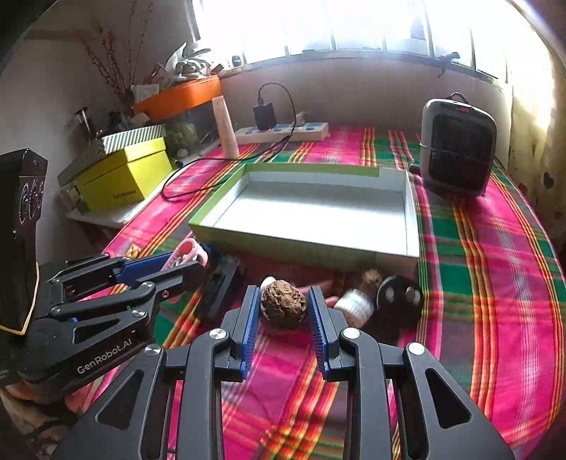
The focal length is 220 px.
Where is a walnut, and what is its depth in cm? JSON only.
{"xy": [283, 305], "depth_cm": 10.9}
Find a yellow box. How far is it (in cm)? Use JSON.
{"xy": [124, 178], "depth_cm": 37.9}
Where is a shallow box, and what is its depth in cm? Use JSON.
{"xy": [333, 216], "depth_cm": 25.5}
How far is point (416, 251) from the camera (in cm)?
15.5
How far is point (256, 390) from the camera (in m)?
0.133
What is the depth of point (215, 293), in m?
0.180
